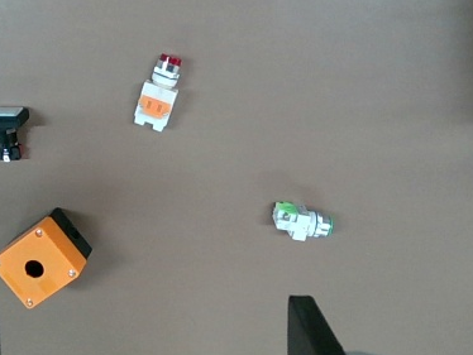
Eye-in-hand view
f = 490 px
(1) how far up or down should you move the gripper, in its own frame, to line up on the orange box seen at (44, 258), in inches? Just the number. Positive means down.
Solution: 4.6
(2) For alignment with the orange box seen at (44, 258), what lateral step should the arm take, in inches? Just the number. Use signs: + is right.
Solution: -5.4
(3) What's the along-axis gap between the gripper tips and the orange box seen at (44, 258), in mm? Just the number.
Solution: 365
